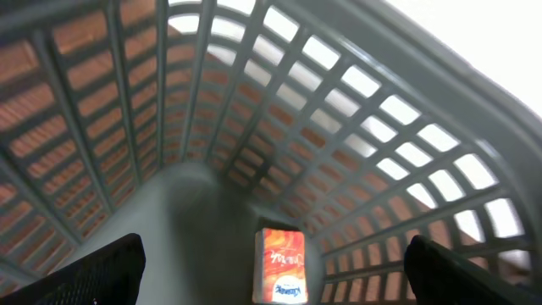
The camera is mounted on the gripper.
Q: In the direction the gripper is pointing, how far off is the orange glossy snack packet at [279, 266]?
A: about 132 mm
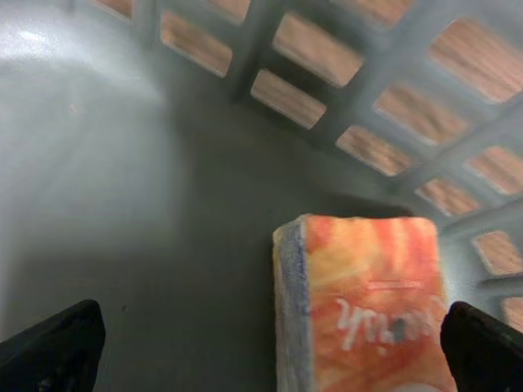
Q: In the direction the gripper is pointing, how far off is the orange glossy snack packet at [361, 308]?
A: about 5 mm
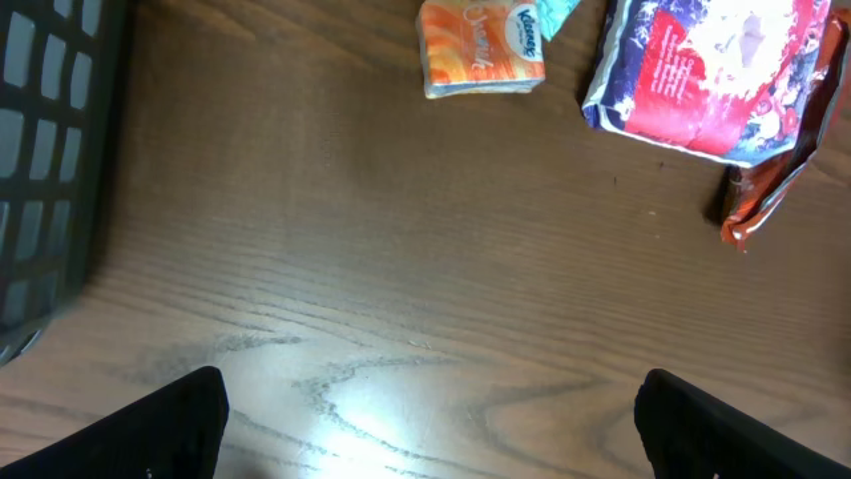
Q: In the direction the gripper is pointing, how far off is the orange glossy snack packet at [480, 33]?
A: about 214 mm
